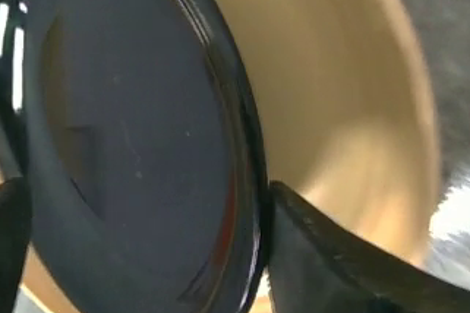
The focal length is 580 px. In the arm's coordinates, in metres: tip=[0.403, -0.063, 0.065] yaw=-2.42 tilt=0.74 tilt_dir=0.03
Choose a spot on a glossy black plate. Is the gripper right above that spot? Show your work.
Glossy black plate: at (109, 139)
Going straight down, the gripper lands at: (161, 180)
Offset right in the picture ≈ -0.021 m
Offset up in the picture ≈ 0.005 m
Picture right, in the arm's axes = (cos(yaw), sin(yaw)) = (cos(-2.42), sin(-2.42)) = (-0.751, -0.661)
Picture up, in the arm's axes = (-sin(yaw), cos(yaw)) = (0.661, -0.751)
Move = offset right × picture right + offset up × picture up = -0.021 × (-0.751, -0.661) + 0.005 × (0.661, -0.751) = (0.019, 0.010) m
Target = tip + move = (0.403, -0.063) + (0.019, 0.010) = (0.422, -0.053) m
Length of the move = √(0.019² + 0.010²) = 0.021 m
Lined up (within 0.02 m)? 0.021 ≥ 0.02, so no
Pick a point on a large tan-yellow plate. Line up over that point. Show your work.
Large tan-yellow plate: at (328, 66)
Going straight down, the gripper lands at: (161, 180)
Offset right in the picture ≈ 0.028 m
Offset up in the picture ≈ 0.026 m
Picture right, in the arm's axes = (cos(yaw), sin(yaw)) = (cos(-2.42), sin(-2.42)) = (-0.751, -0.661)
Picture up, in the arm's axes = (-sin(yaw), cos(yaw)) = (0.661, -0.751)
Move = offset right × picture right + offset up × picture up = 0.028 × (-0.751, -0.661) + 0.026 × (0.661, -0.751) = (-0.004, -0.038) m
Target = tip + move = (0.403, -0.063) + (-0.004, -0.038) = (0.399, -0.101) m
Length of the move = √((-0.004)² + (-0.038)²) = 0.038 m
Lined up before moving (within 0.02 m)? 0.038 ≥ 0.02, so no
